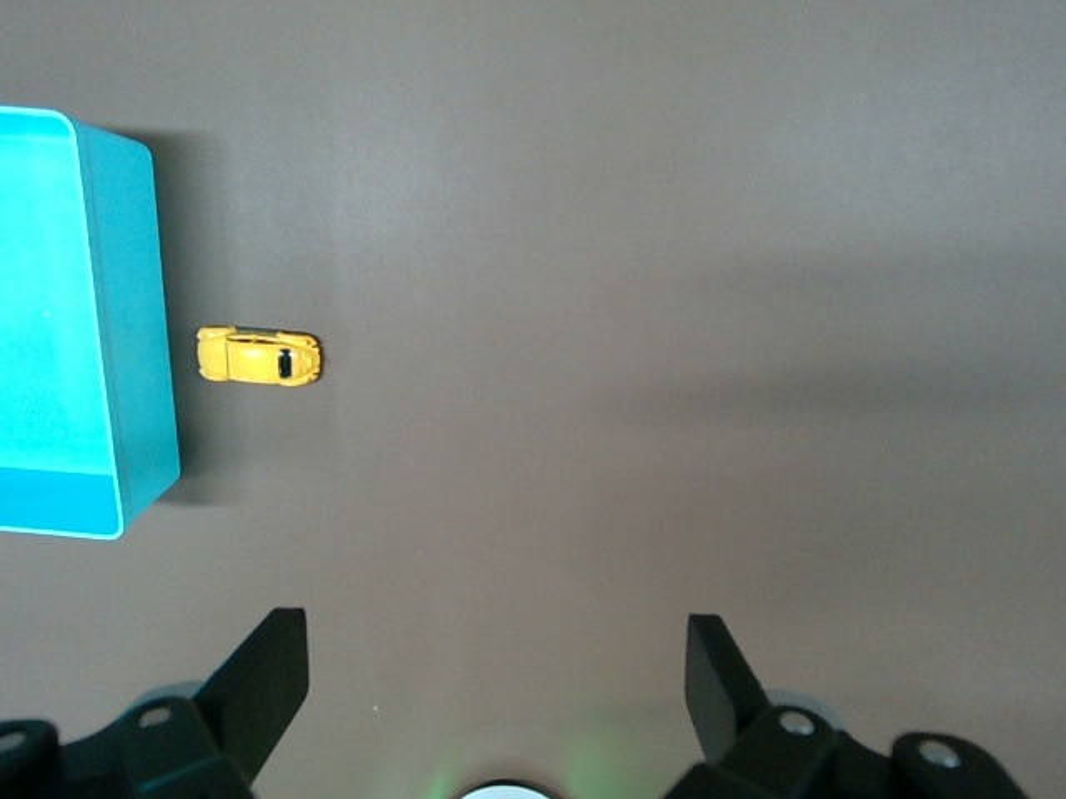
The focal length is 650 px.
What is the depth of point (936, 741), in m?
0.099
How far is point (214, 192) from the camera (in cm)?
53.7
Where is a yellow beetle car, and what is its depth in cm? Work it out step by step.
Location: (235, 353)
Endpoints: (199, 352), (320, 360)
Size in the image = √((320 − 199)² + (360 − 352)²) = 121 px
Actual size ≈ 10.2 cm
Distance from the camera = focal length × actual size / size in the image = 650 × 10.2 / 121 = 54.8 cm
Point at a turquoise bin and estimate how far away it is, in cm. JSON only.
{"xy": [87, 392], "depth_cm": 59.1}
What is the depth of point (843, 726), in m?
0.654
